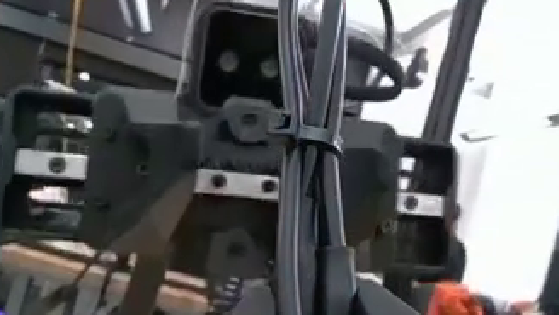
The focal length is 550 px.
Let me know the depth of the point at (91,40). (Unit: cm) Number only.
456.9
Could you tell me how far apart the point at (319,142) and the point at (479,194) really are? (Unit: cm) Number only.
432.9
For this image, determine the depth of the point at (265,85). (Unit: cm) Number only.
24.6
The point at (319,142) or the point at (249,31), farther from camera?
point at (249,31)
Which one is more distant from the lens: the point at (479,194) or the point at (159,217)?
point at (479,194)
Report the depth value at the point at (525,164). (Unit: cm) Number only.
425.6
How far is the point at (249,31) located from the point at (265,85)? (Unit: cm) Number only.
2.4
